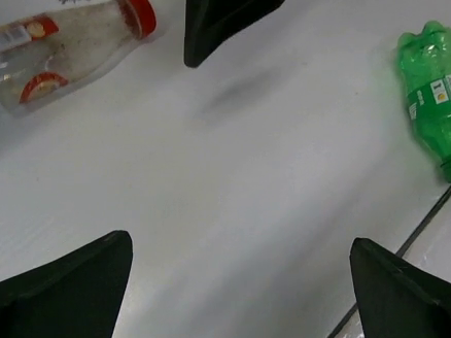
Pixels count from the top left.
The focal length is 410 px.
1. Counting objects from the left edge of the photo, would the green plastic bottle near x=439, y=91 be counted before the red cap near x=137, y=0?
no
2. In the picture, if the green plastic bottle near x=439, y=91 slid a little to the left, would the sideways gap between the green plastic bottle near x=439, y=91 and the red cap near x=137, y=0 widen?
no
